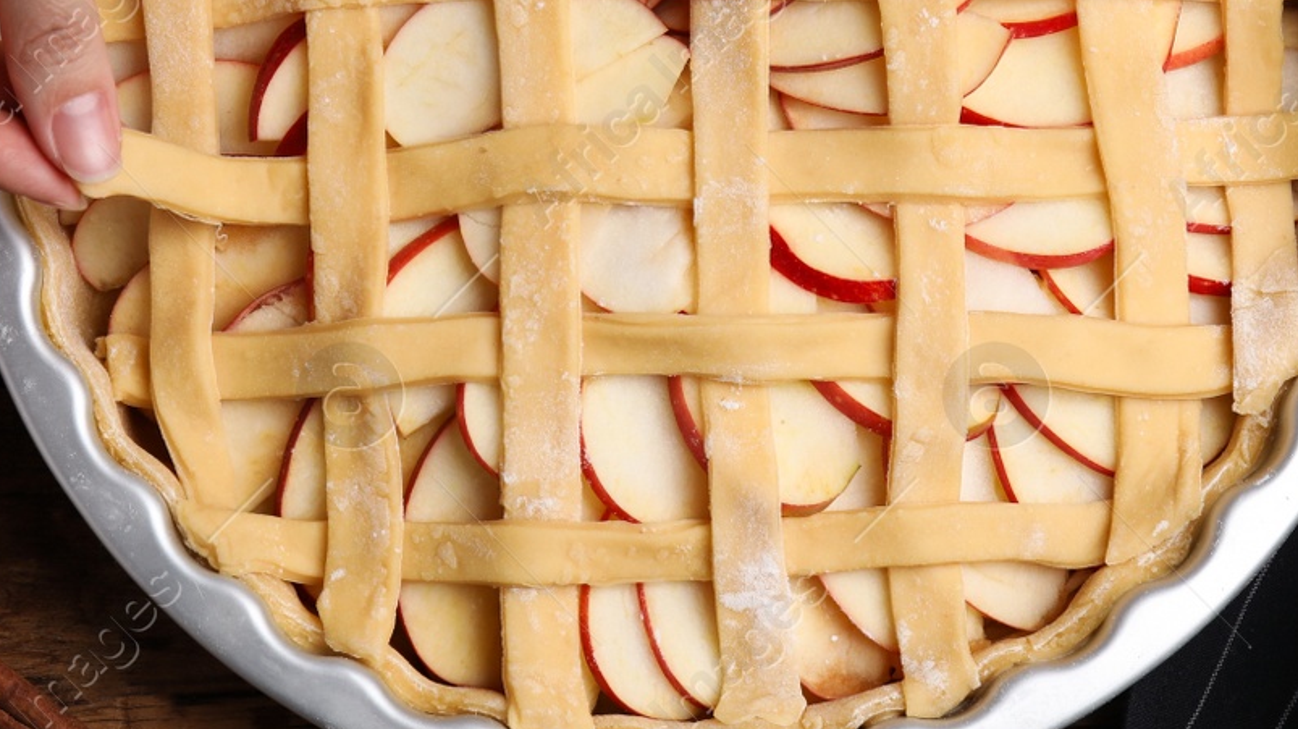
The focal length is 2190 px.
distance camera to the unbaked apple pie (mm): 427
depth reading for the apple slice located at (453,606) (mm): 436
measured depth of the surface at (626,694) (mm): 431
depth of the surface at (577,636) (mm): 428
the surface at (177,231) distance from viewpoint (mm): 436
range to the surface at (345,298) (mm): 429
